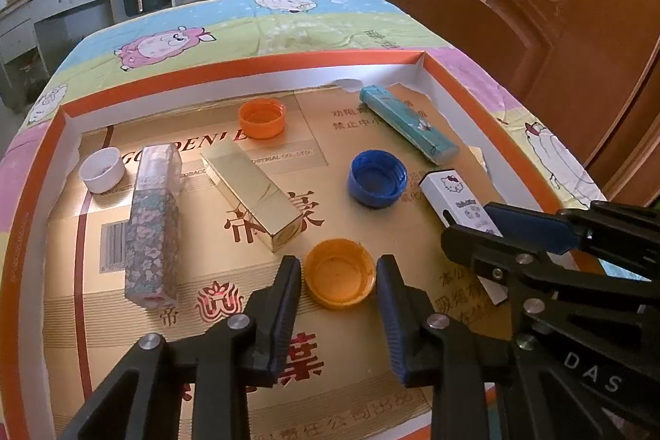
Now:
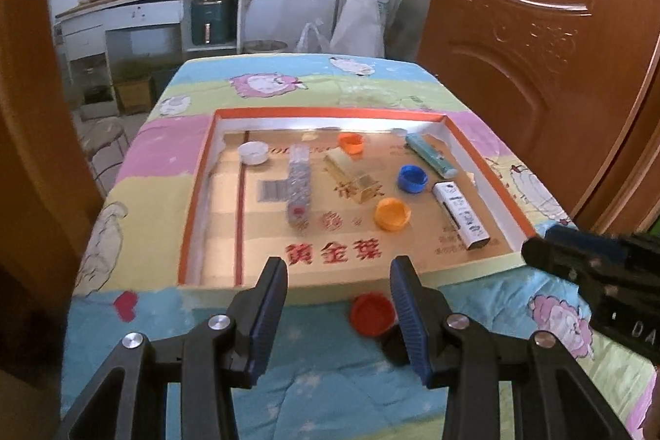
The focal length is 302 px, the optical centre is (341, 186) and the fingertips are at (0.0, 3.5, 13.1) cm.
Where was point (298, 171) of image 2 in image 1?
[143, 207]
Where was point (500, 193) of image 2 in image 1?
[526, 178]
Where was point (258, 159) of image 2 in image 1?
[106, 181]
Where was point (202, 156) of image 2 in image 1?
[24, 194]
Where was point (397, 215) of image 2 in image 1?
[348, 268]
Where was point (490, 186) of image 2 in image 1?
[510, 168]
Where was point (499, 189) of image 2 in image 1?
[524, 170]
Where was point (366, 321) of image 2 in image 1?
out of view
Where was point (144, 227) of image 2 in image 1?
out of view
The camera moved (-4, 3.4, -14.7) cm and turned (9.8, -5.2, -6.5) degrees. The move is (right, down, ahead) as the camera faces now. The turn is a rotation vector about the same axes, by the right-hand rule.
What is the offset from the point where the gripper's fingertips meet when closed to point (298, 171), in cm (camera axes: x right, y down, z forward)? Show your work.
In image 1: (143, 207)
Lens distortion: too large to triangulate
Estimated depth ≈ 26.4 cm
Right of the camera = (x - centre x) · depth / focal length = (298 - 341) · 26.4 / 302 = -3.8 cm
Down from the camera = (y - centre y) · depth / focal length = (171 - 186) · 26.4 / 302 = -1.3 cm
From the fingertips = (right, down, depth) - fingertips = (-3.8, -1.3, 26.4) - (0.0, 3.5, 13.1) = (-3.8, -4.8, 13.3) cm
Would closing now pinch that exact spot? no
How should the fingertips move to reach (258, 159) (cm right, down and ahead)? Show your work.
In image 1: (106, 181)
Lens distortion: too large to triangulate
Estimated depth ≈ 29.3 cm
Right of the camera ≈ -8.3 cm
Down from the camera ≈ -2.7 cm
From the fingertips = (right, down, depth) - fingertips = (-8.3, -2.7, 29.3) - (0.0, 3.5, 13.1) = (-8.3, -6.2, 16.2) cm
Would closing now pinch that exact spot? no
